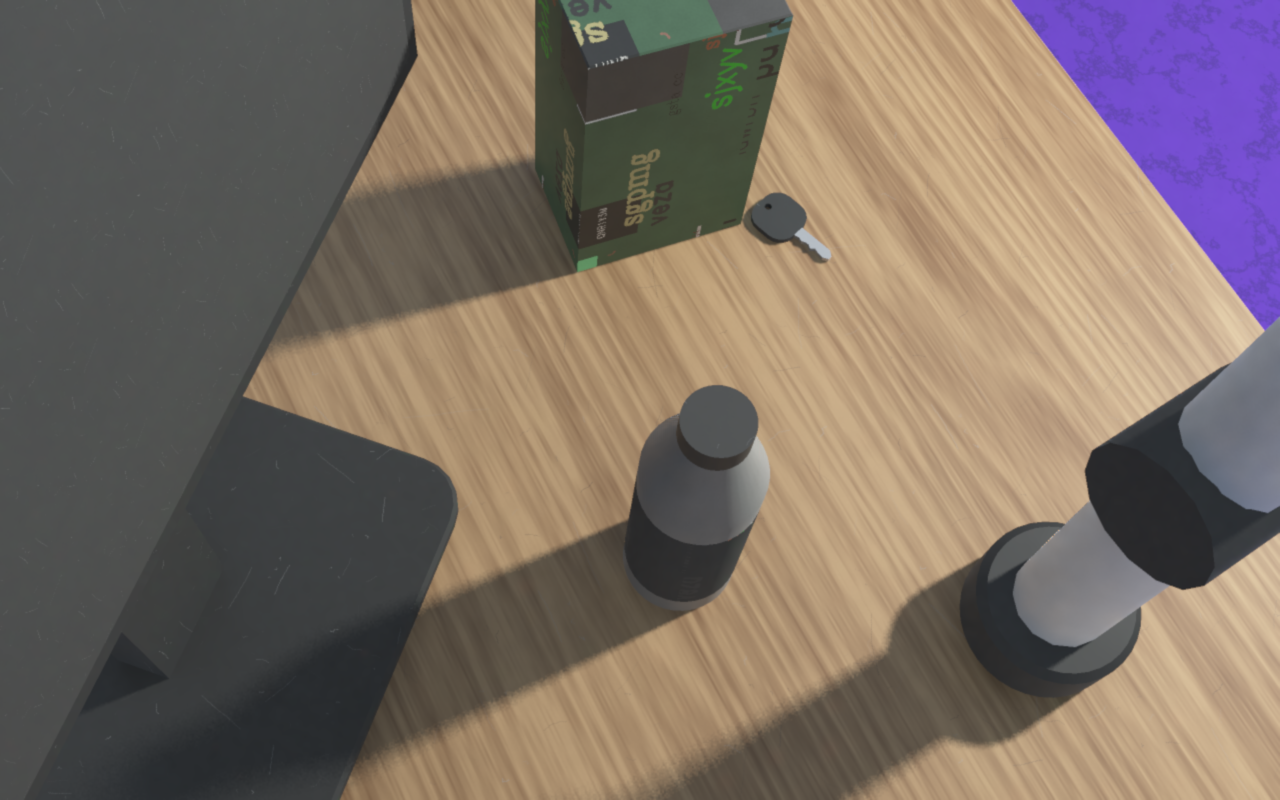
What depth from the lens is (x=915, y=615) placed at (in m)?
0.662

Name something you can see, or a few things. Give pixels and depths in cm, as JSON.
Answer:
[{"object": "bottle", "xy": [695, 499], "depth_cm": 54.2}, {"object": "key", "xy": [785, 222], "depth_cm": 74.6}]

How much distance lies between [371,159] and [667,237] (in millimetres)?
167

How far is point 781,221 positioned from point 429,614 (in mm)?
281

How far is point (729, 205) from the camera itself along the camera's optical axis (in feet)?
2.373

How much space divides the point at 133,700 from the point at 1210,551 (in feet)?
1.467

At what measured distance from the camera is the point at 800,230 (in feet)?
2.443

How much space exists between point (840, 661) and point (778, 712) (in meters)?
0.039

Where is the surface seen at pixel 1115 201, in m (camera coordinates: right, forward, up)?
(0.265, 0.771, 0.110)

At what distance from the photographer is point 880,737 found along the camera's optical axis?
0.637 meters

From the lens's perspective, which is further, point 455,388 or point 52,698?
point 455,388

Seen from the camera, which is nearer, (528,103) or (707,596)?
(707,596)

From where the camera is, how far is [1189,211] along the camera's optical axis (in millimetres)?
1536

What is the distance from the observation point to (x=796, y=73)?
79.2 cm

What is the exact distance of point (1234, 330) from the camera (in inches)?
29.17

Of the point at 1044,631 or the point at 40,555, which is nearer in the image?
the point at 40,555

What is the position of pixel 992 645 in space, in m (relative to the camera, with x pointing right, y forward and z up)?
(0.160, 0.629, -0.112)

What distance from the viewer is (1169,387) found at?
72.4 centimetres
